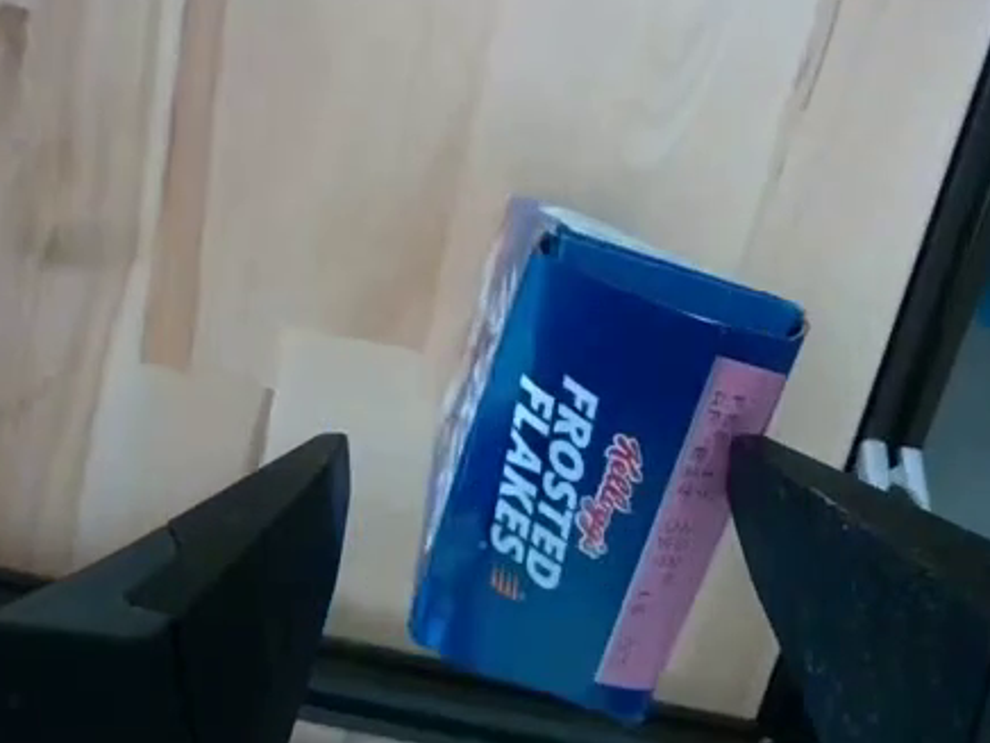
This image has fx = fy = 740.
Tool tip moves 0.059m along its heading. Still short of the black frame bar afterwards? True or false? True.
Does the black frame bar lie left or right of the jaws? Right.
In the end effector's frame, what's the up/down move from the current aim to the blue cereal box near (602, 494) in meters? 0.005m down.
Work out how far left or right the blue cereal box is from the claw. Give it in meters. 0.008m right.
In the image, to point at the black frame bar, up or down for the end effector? Up.
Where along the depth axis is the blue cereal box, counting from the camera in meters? 0.112m.
